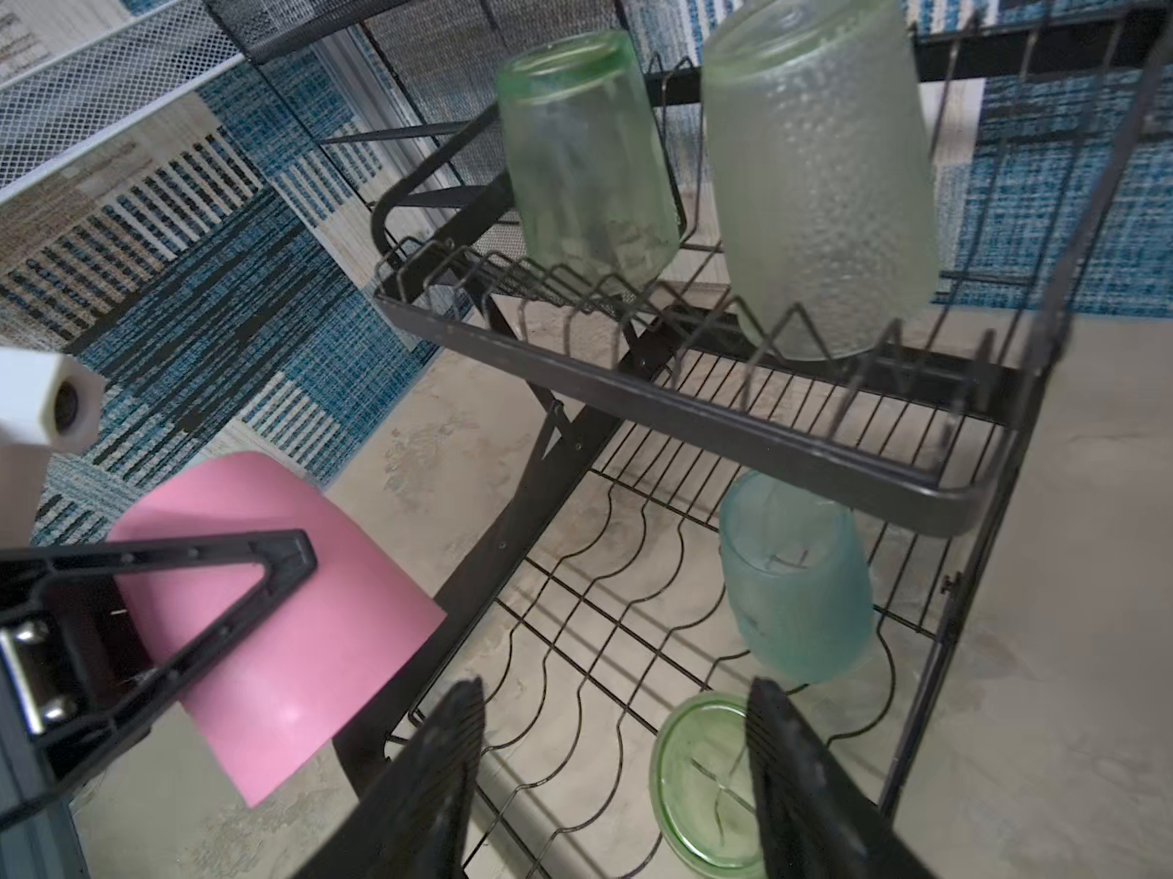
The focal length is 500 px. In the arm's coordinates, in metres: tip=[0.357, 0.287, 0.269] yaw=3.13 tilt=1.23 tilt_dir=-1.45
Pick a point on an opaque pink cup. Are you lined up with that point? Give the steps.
Opaque pink cup: pixel (292, 685)
Spot straight below the gripper: (735, 817)
Gap right in the picture ≈ -0.124 m
Gap up in the picture ≈ 0.029 m
Picture right, in the arm's axes = (cos(yaw), sin(yaw)) = (cos(3.13), sin(3.13)) = (-1.000, 0.012)
Picture up, in the arm's axes = (-sin(yaw), cos(yaw)) = (-0.012, -1.000)
Move = gap right * picture right + gap up * picture up = -0.124 * (-1.000, 0.012) + 0.029 * (-0.012, -1.000) = (0.124, -0.030) m
New position = tip + move = (0.357, 0.287) + (0.124, -0.030) = (0.481, 0.257) m
Length of the move = sqrt(0.124^2 + (-0.030)^2) = 0.128 m
Lined up (within 0.02 m)? 0.128 >= 0.02, so no
